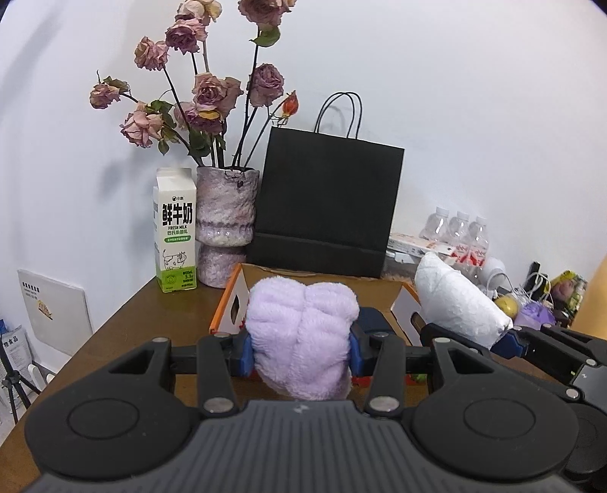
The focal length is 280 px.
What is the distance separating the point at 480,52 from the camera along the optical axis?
19.29 inches

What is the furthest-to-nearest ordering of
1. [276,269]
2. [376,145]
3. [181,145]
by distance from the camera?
1. [181,145]
2. [276,269]
3. [376,145]

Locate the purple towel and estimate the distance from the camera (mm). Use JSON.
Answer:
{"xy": [300, 330], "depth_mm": 119}

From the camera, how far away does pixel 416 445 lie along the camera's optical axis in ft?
0.148

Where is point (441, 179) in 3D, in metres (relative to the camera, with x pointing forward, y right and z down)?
(0.605, 0.332, -0.176)

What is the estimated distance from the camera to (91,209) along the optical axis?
625 millimetres

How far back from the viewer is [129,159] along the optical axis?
0.590 metres

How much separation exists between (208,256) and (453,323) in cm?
48.6

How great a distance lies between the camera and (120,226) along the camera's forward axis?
2.104 feet

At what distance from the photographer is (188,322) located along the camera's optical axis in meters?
0.431

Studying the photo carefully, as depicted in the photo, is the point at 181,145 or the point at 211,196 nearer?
the point at 211,196

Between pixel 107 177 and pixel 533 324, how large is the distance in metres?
1.071

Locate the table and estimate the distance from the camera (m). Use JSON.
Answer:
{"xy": [125, 322], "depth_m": 0.387}

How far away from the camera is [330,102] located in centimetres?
55.4

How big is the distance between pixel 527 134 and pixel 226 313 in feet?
2.822

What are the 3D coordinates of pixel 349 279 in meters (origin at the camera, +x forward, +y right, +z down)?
(0.535, 0.091, 0.051)

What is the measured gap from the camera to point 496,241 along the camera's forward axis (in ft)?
2.124

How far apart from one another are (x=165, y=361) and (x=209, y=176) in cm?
45.7

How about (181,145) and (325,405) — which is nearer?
(325,405)
